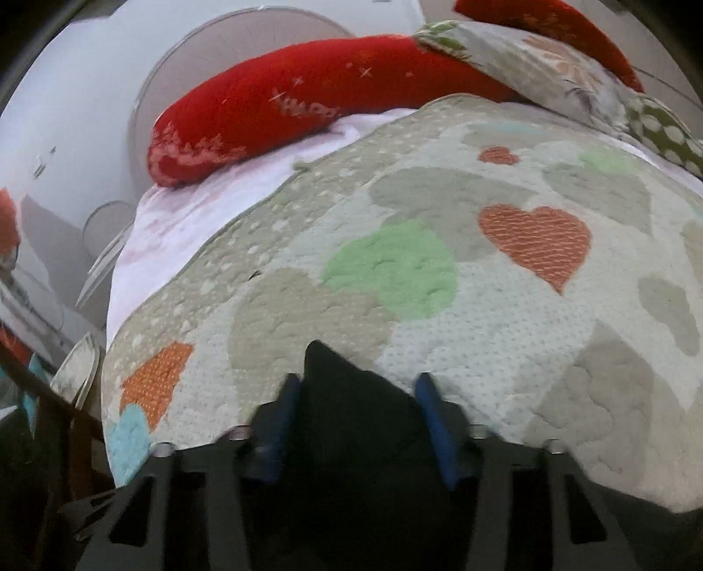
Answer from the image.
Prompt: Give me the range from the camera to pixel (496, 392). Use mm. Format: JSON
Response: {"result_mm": 107}

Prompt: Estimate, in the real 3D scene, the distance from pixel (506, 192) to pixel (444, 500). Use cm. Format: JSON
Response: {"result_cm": 22.3}

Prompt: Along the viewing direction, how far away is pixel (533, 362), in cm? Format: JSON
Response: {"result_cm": 10.8}

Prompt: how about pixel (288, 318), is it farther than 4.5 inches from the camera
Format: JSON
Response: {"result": true}

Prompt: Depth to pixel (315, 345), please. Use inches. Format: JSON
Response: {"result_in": 5.8}

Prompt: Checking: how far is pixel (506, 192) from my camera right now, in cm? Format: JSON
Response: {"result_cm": 18.6}

